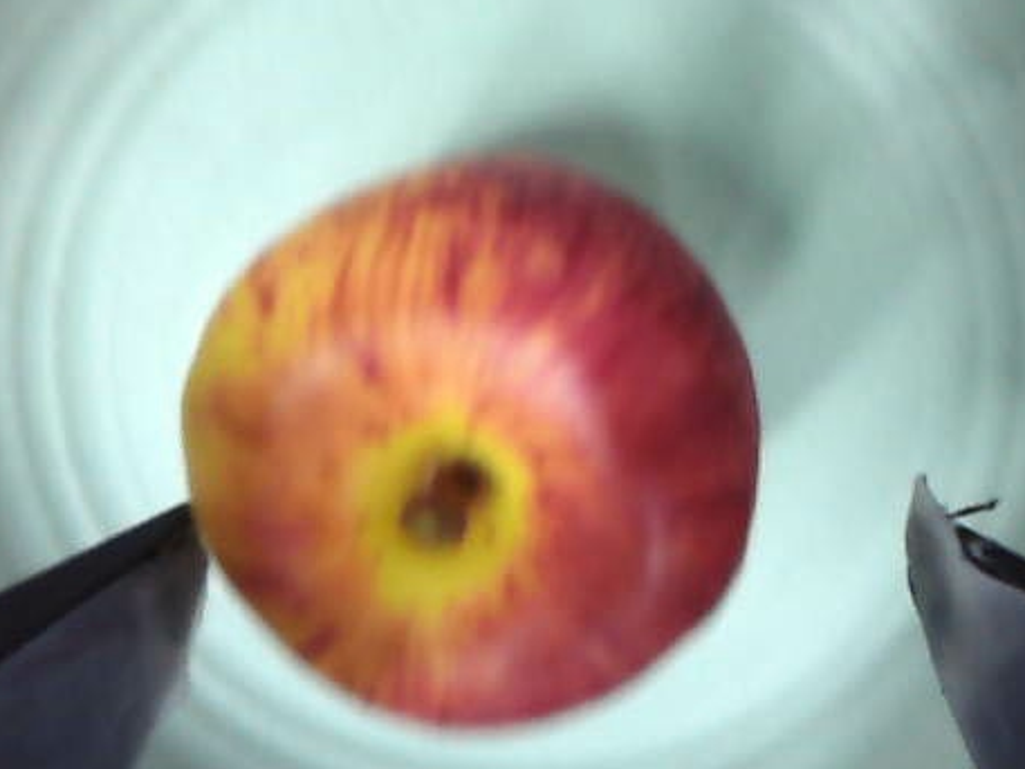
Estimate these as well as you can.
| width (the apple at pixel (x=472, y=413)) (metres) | 0.06 |
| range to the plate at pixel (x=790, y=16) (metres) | 0.16 |
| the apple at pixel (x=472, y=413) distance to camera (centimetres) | 10 |
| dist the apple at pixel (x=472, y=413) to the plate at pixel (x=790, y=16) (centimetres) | 9 |
